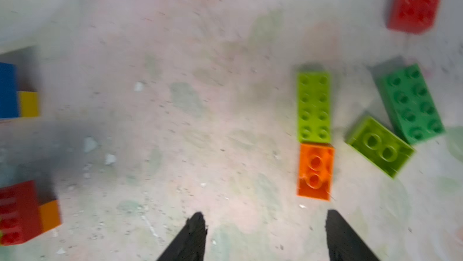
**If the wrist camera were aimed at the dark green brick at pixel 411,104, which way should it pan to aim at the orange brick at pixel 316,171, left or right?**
left

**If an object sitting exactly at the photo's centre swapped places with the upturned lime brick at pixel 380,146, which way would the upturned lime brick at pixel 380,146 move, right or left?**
left

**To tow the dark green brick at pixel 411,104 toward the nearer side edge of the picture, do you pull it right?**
yes

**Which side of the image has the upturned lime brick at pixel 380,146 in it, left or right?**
right

